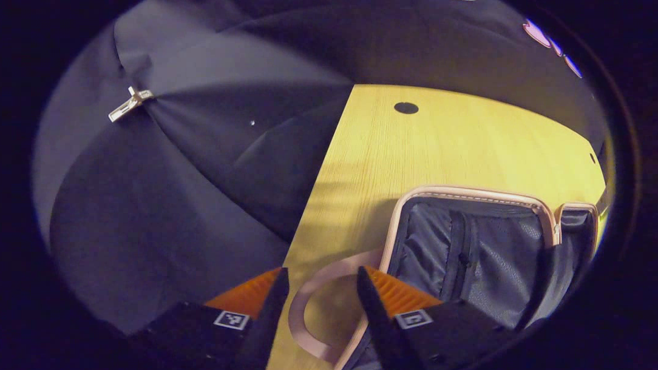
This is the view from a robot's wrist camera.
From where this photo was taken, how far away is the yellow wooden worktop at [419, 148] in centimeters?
29.4 cm
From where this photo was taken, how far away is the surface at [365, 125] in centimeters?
35.2 cm
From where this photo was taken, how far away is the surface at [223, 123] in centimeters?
35.9 cm
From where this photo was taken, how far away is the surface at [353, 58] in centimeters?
35.5 cm
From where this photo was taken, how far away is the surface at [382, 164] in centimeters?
29.2 cm
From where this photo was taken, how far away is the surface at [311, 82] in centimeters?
40.4 cm
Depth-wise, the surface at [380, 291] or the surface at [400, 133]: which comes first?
the surface at [380, 291]
